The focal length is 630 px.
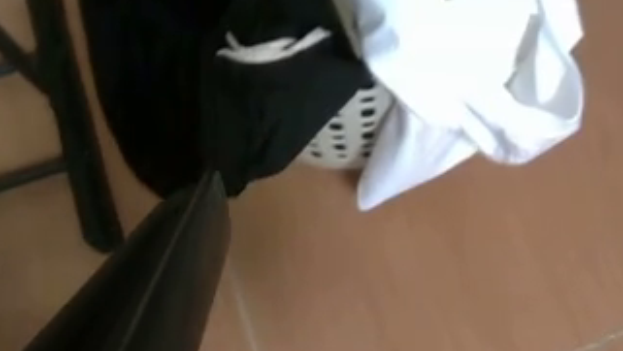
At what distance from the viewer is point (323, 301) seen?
0.76 m

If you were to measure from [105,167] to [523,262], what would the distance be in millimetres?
544

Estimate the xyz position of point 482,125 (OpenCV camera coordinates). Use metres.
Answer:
(0.148, -0.044, 0.535)

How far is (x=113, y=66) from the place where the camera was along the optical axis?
520mm

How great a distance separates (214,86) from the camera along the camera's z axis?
0.47m

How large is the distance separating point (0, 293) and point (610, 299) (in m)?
0.74

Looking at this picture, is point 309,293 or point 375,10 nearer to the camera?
point 375,10

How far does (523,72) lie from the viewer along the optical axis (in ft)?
1.64

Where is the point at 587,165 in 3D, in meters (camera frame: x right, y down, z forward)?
(0.361, -0.014, 0.787)

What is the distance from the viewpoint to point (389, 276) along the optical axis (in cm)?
76.4

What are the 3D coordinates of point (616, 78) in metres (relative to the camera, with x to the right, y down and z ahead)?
(0.421, -0.136, 0.832)

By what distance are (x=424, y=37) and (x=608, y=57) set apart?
0.49m

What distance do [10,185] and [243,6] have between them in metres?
0.53

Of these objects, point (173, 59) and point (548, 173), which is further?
point (548, 173)

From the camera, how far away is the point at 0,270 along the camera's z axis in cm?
82.7

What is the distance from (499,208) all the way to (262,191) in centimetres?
30.3

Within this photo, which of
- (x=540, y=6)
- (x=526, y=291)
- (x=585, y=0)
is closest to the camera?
(x=540, y=6)

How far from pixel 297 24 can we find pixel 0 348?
0.56 m

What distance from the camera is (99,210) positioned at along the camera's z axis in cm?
82.0

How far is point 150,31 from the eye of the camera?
0.51 meters

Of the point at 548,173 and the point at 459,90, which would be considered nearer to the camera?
the point at 459,90

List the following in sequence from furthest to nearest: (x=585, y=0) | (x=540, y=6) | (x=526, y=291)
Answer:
(x=585, y=0)
(x=526, y=291)
(x=540, y=6)

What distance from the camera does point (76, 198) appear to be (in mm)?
828
